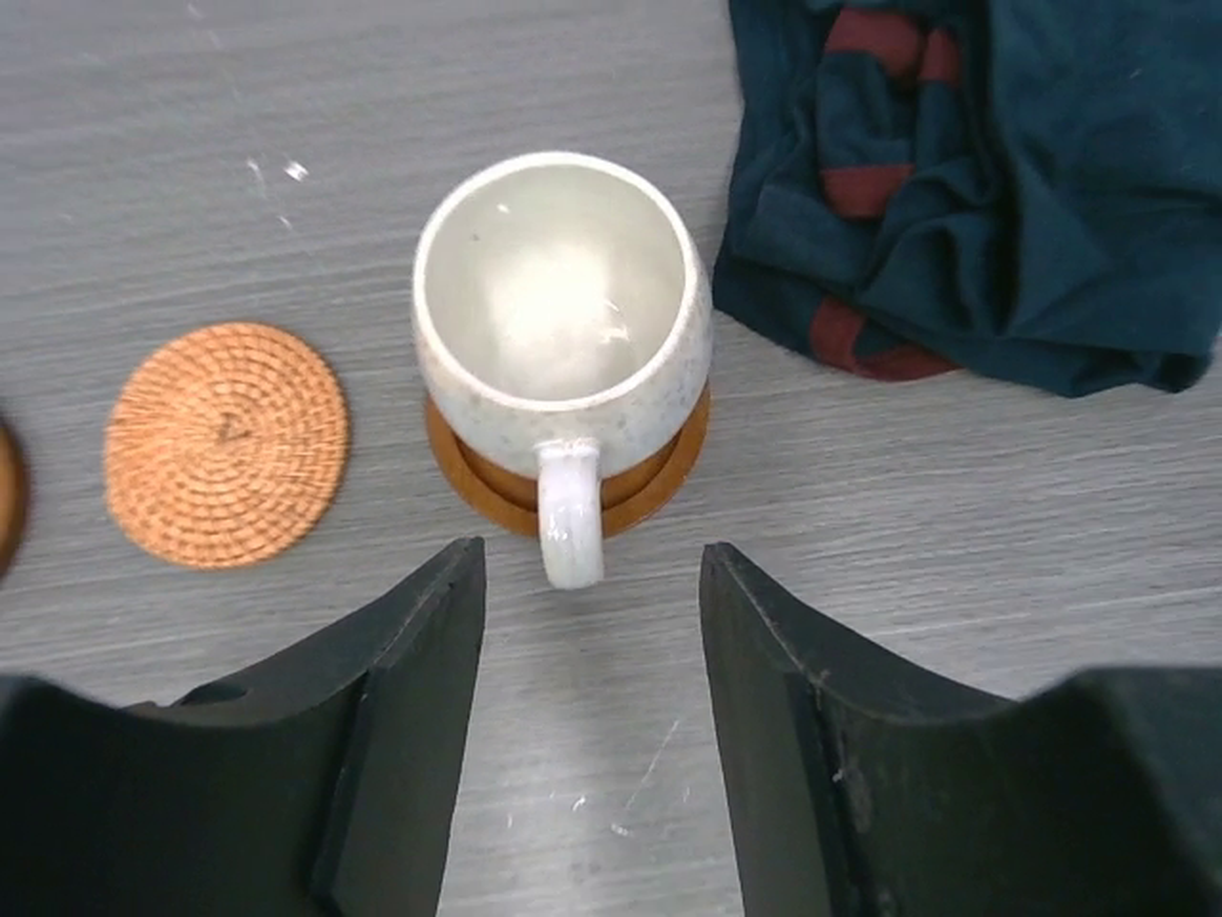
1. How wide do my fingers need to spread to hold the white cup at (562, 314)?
~8.6 cm
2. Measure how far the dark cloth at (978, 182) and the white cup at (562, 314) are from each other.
~14.3 cm
